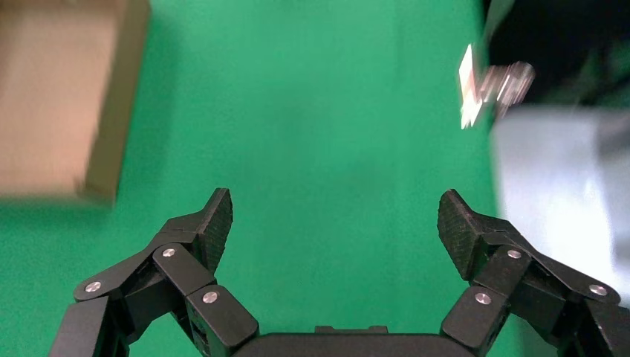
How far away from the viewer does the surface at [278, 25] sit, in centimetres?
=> 33.4
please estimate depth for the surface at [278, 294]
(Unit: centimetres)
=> 28.1
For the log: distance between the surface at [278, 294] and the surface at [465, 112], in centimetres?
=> 24.8
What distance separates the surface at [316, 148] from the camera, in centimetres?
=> 30.7
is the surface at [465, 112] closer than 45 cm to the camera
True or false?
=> true
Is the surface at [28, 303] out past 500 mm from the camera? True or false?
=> false
